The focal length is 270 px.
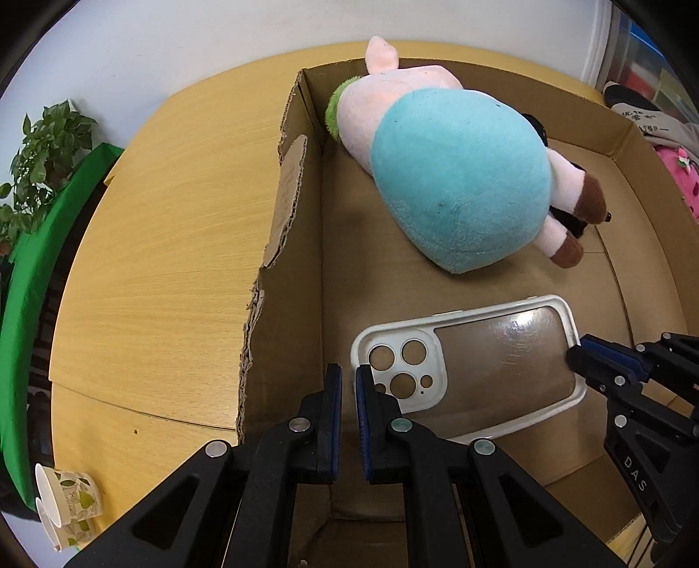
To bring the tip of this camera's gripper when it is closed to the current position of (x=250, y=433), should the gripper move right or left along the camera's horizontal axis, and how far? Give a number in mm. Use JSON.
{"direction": "left", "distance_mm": 33}

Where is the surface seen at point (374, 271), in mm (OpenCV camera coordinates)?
(19, -19, 175)

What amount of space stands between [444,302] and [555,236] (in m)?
0.085

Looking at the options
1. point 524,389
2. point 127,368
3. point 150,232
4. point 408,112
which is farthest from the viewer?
point 150,232

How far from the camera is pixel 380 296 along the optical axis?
16.8 centimetres

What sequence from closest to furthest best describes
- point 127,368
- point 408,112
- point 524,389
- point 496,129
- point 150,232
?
1. point 496,129
2. point 408,112
3. point 524,389
4. point 127,368
5. point 150,232

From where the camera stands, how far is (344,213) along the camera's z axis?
196 mm

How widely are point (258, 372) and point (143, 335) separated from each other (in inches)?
6.99

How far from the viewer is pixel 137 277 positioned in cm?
21.5

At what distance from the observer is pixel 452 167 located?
3.81 inches

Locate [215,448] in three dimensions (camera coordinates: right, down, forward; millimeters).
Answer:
(-38, 43, 63)

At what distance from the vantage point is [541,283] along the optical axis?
157mm

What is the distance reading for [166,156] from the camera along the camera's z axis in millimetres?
304

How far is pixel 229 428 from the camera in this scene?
6.02 inches

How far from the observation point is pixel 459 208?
0.102 metres

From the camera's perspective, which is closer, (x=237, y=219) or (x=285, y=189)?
(x=285, y=189)

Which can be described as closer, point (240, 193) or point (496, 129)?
point (496, 129)

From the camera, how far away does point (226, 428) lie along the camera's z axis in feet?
0.502

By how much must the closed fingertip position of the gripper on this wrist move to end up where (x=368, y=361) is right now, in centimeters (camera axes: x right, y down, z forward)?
(1.4, 0.0, 2.1)

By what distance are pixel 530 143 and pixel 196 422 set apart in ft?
0.861

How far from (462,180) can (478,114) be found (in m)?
0.040

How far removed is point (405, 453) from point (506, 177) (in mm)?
113

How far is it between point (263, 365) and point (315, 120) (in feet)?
0.703

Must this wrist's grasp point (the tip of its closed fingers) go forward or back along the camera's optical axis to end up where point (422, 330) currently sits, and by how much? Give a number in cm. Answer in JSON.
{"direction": "forward", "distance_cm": 2.2}

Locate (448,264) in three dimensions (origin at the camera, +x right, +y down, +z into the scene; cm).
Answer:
(5.8, -2.0, 14.2)

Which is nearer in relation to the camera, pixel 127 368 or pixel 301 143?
pixel 301 143

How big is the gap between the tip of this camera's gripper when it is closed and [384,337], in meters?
0.037
